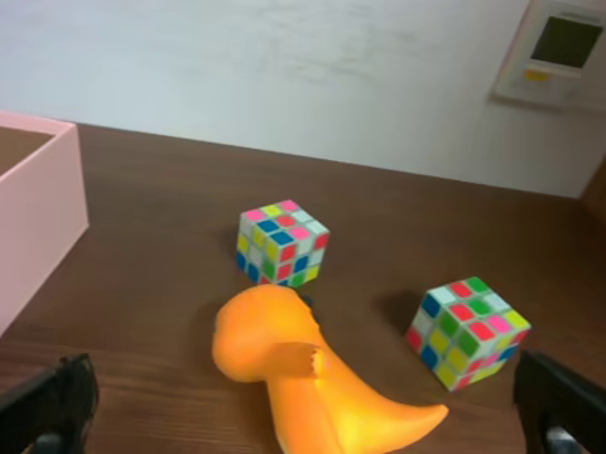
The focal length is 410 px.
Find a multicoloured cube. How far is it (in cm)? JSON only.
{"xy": [467, 332], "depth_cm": 28.4}
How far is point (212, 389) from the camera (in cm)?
27.3
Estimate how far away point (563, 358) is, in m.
0.359
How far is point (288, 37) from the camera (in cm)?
53.3
